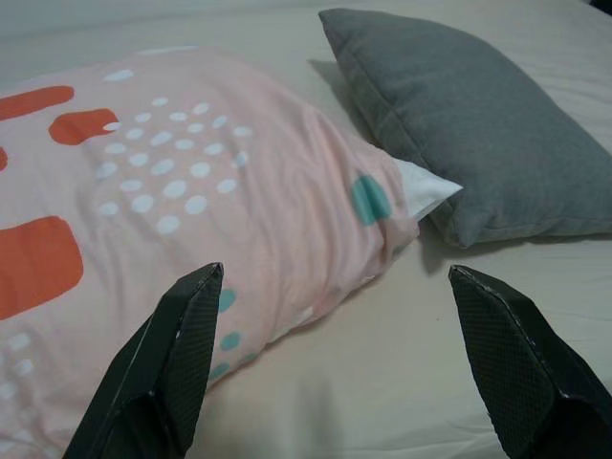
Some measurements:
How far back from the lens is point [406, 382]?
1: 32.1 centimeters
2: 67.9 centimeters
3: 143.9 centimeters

1

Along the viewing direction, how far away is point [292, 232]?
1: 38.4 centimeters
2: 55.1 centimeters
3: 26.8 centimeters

3

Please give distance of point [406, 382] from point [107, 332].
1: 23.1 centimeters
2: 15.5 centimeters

1

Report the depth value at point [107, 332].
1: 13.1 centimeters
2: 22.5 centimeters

2

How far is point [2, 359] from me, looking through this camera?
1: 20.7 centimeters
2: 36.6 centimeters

1

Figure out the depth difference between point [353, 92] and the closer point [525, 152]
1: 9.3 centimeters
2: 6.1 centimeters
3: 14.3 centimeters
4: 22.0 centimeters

3

